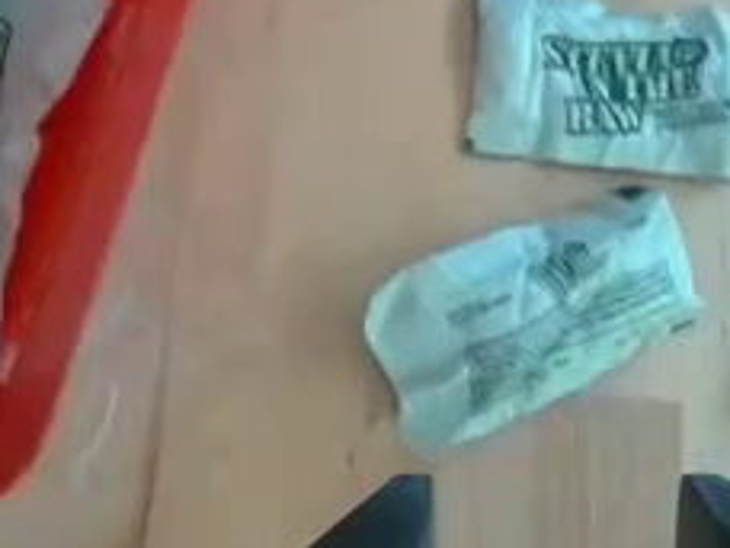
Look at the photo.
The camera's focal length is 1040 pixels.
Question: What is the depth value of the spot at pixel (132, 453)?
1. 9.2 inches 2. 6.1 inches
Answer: 2

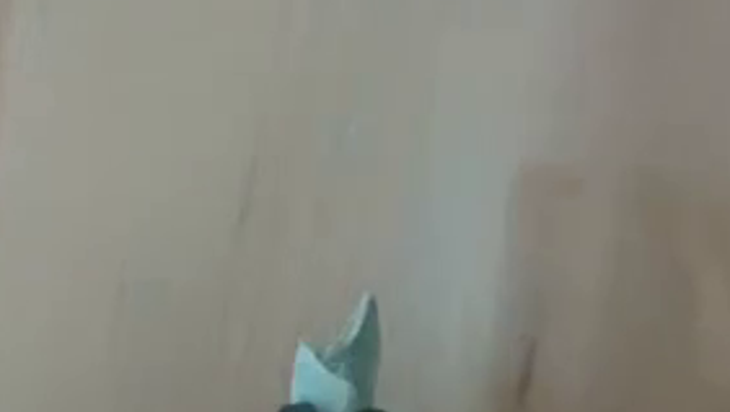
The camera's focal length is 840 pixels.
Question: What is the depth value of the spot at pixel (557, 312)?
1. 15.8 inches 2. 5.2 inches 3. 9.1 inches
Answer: 2

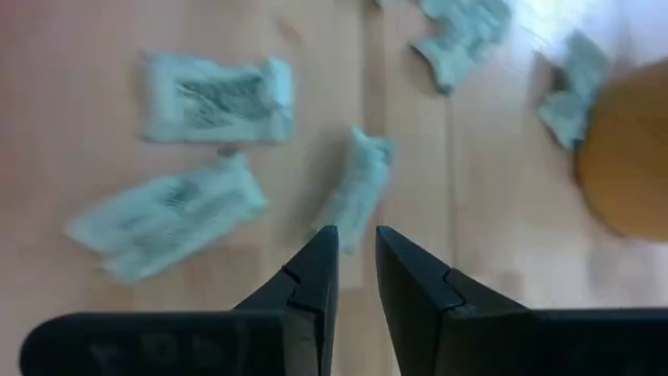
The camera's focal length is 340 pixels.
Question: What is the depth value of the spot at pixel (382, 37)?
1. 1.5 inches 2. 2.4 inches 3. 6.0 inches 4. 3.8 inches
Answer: 3

